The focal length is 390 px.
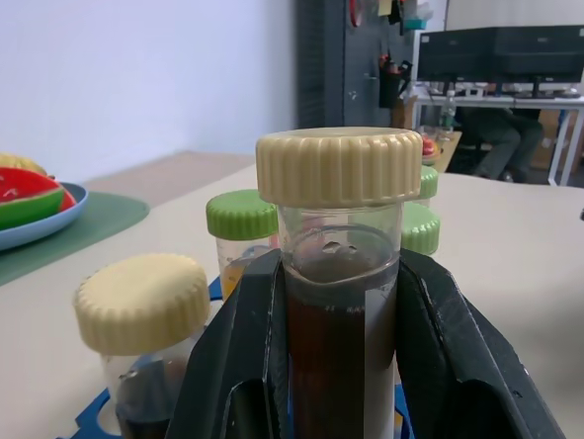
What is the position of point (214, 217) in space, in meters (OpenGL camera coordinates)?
(-0.032, 0.001, -0.163)

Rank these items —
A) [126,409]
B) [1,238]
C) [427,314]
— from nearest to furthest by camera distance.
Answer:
[427,314] → [126,409] → [1,238]

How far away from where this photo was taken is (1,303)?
12.38 inches

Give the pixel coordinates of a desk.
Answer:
(499, 99)

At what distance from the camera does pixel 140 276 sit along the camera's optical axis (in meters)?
0.114

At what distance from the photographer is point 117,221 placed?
0.470 meters

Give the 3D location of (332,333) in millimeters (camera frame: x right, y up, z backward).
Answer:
(8, -23, -77)

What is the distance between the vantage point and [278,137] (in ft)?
0.238

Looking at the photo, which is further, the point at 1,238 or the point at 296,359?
the point at 1,238

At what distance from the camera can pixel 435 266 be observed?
0.260ft

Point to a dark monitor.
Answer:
(505, 54)

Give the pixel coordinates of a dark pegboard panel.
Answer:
[370, 48]

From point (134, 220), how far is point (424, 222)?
411mm

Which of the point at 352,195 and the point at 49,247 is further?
the point at 49,247

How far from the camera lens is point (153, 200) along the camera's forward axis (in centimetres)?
54.7

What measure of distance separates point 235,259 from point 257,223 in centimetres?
1.9

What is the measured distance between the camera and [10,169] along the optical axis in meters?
0.446

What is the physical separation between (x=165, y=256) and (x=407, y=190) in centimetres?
8.3

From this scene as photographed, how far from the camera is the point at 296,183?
7.1cm

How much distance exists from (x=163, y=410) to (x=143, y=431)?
0.010 meters
